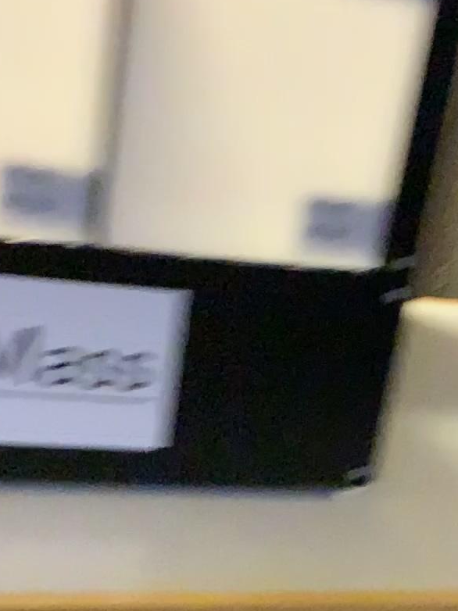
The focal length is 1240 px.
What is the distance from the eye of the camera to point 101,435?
960mm

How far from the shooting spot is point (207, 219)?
0.94m

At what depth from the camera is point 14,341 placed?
93 cm

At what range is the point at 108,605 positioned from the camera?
0.83 m

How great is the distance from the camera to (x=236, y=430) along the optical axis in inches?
39.2

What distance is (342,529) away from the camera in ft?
3.21

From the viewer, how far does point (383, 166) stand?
0.97 metres

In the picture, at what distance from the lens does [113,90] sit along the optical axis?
0.90m

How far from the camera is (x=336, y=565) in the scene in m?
0.91
